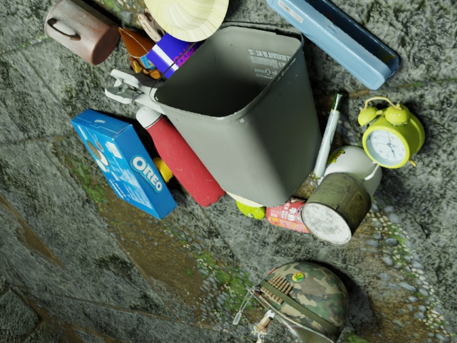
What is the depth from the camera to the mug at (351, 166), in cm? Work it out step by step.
Edges: (329, 156), (381, 178)
Real size across the view ≈ 9.2 cm
Apparent size = √((381 − 329)² + (178 − 156)²) = 56 px
Focal length ≈ 620 px
Distance from the camera = focal length × real size ÷ apparent size = 620 × 9.2 ÷ 56 = 101.9 cm
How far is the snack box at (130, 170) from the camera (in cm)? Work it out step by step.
Edges: (93, 110), (157, 218)
Real size across the view ≈ 28.0 cm
Apparent size = √((157 − 93)² + (218 − 110)²) = 126 px
Distance from the camera = focal length × real size ÷ apparent size = 620 × 28.0 ÷ 126 = 137.8 cm
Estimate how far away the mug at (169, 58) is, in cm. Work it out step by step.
Edges: (196, 42), (164, 77)
Real size across the view ≈ 7.9 cm
Apparent size = √((196 − 164)² + (77 − 42)²) = 47 px
Distance from the camera = focal length × real size ÷ apparent size = 620 × 7.9 ÷ 47 = 104.2 cm
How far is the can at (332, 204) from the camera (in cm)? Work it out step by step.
Edges: (355, 179), (317, 237)
Real size across the view ≈ 10.9 cm
Apparent size = √((355 − 317)² + (237 − 179)²) = 69 px
Distance from the camera = focal length × real size ÷ apparent size = 620 × 10.9 ÷ 69 = 97.9 cm
